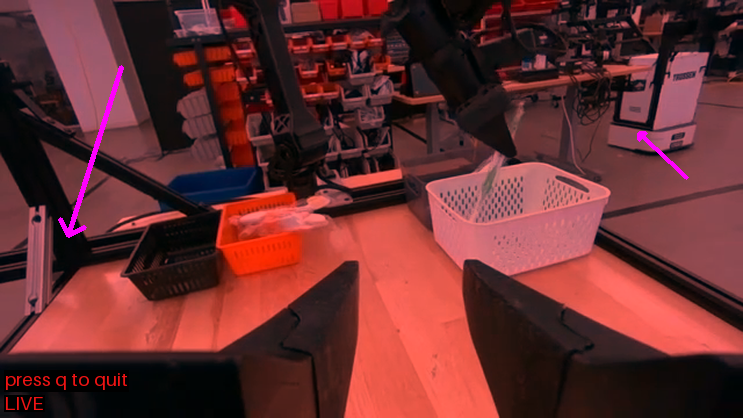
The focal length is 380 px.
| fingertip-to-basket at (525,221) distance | 341 millimeters |
